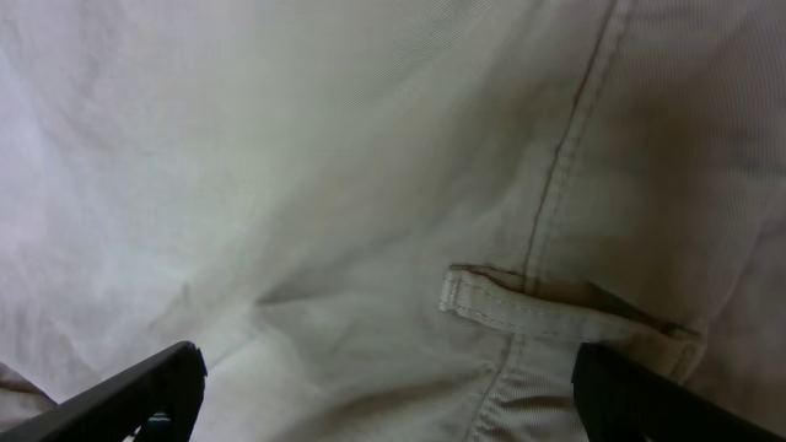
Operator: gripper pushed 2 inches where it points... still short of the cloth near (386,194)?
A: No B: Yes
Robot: A: No
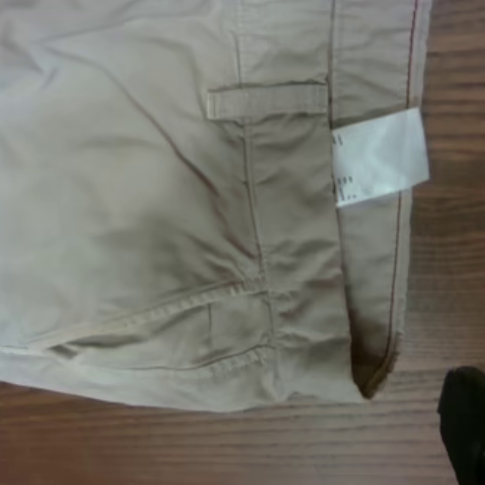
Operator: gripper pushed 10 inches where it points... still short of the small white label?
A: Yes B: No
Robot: B: No
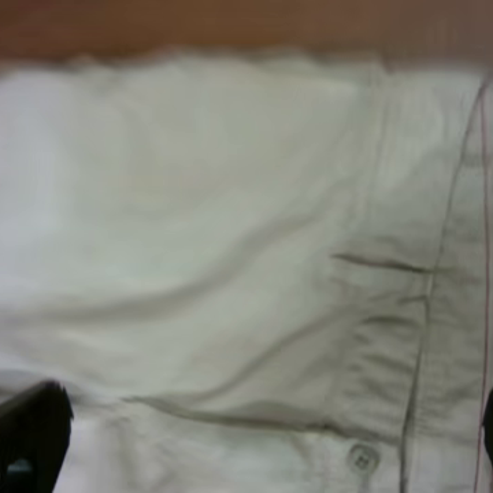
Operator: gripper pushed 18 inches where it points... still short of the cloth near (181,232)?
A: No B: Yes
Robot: A: No
